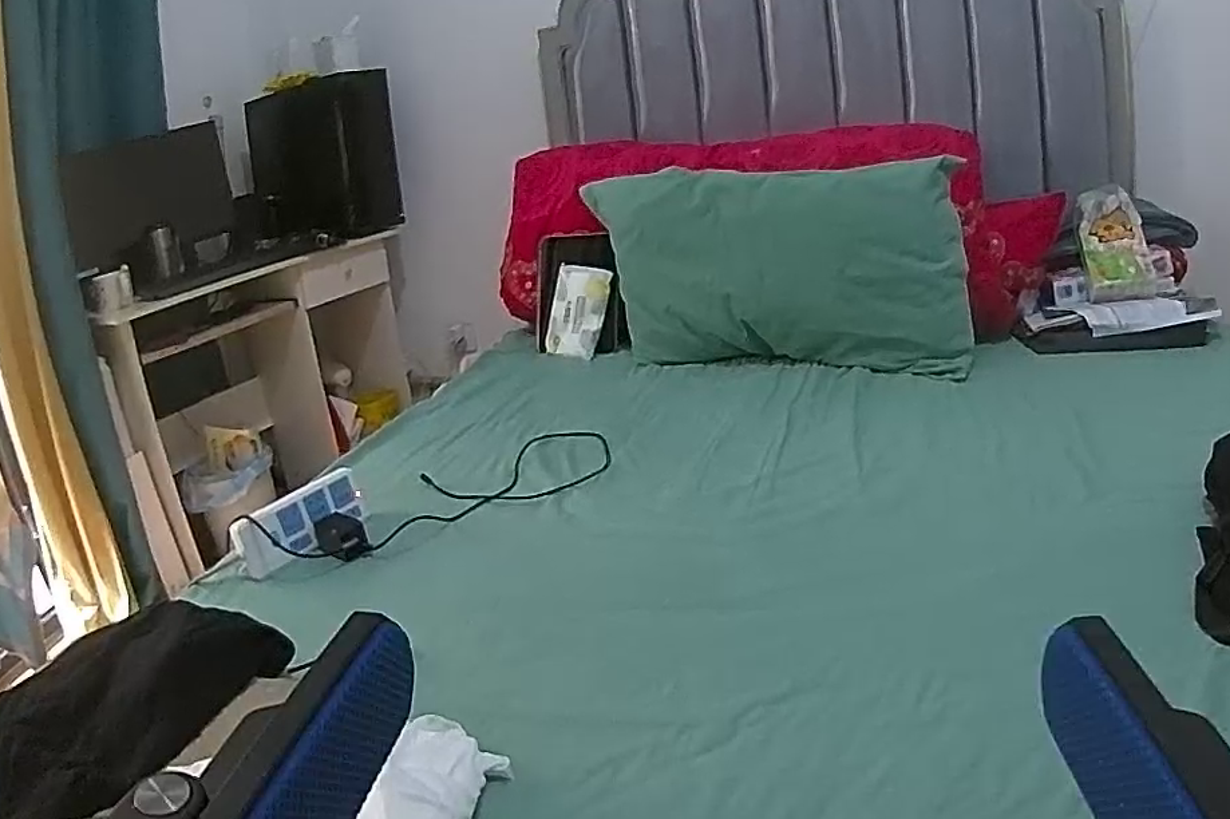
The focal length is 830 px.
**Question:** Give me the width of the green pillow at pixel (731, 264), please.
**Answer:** about 32.5 cm

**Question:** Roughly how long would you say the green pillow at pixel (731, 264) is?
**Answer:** about 62.8 cm

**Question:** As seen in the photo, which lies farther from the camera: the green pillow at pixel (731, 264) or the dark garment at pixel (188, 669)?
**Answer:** the green pillow

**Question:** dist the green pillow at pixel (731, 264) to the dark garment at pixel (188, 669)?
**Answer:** about 108.8 cm

